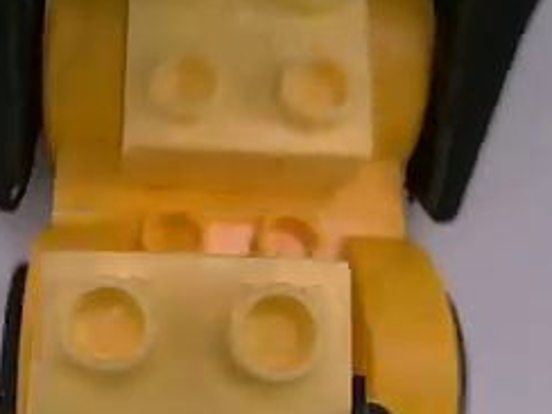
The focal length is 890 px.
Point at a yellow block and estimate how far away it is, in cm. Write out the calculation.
Location: (249, 64)
Endpoints: (127, 34), (367, 38)
Size in pixels = sqrt((367 - 127)^2 + (38 - 34)^2) = 240 px
Actual size ≈ 3.1 cm
Distance from the camera = focal length * actual size / size in pixels = 890 * 3.1 / 240 = 11.5 cm
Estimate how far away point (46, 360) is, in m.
0.089
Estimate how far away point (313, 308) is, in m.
0.088
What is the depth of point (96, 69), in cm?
12.0
